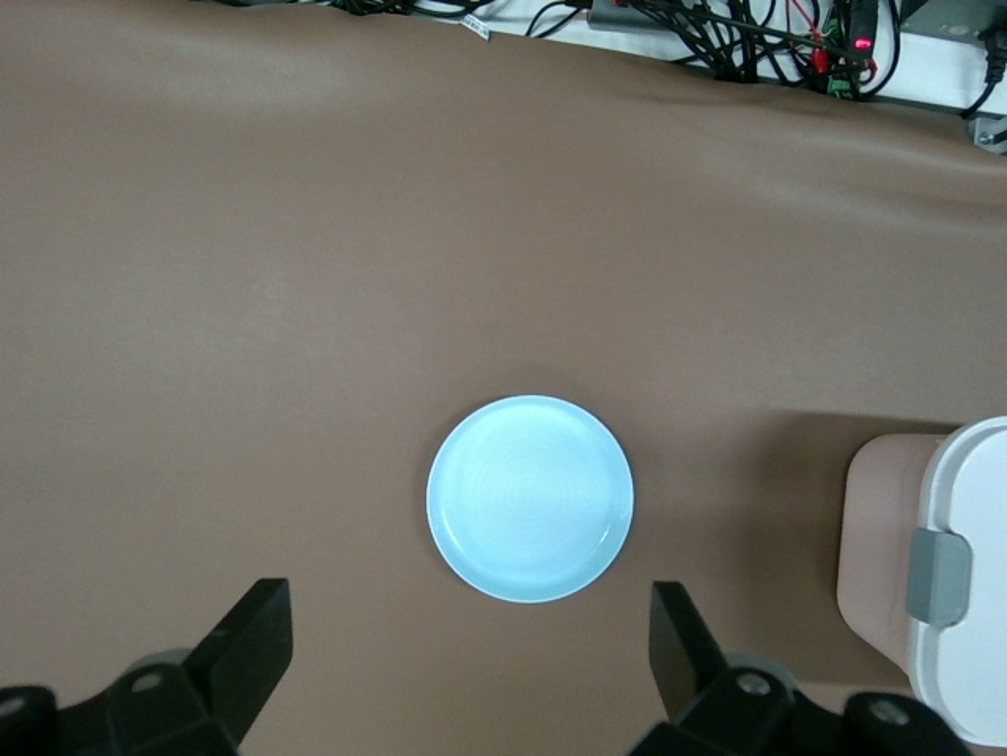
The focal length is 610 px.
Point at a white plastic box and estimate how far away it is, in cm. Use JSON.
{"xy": [924, 518], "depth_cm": 43.7}
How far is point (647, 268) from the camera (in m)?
0.57
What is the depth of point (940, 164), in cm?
58.9
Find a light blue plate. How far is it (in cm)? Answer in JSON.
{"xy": [529, 492], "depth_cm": 56.1}
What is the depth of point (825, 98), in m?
0.59
